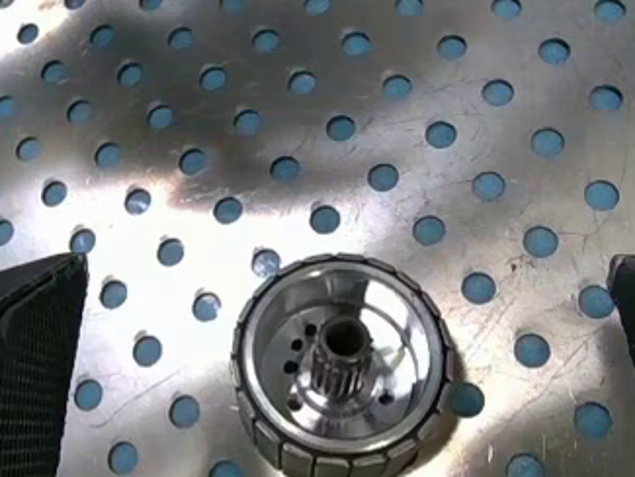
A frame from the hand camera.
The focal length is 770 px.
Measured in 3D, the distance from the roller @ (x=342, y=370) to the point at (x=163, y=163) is 6.7 centimeters.
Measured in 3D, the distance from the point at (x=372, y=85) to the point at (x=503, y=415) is 6.9 centimeters.
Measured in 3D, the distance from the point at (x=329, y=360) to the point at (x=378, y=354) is 1.0 centimeters.
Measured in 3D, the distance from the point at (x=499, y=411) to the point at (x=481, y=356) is 1.0 centimeters.
